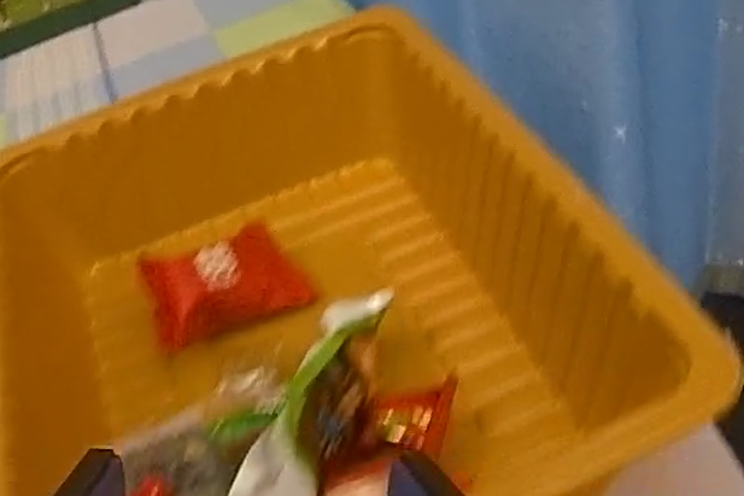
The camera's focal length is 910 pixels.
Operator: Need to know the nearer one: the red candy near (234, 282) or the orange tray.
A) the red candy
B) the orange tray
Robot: A) the red candy
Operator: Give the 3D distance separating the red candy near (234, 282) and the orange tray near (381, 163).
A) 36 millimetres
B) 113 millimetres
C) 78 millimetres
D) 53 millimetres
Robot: B) 113 millimetres
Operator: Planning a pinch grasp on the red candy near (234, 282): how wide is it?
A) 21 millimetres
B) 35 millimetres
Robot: B) 35 millimetres
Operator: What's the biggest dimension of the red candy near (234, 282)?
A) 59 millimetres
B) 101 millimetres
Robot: A) 59 millimetres
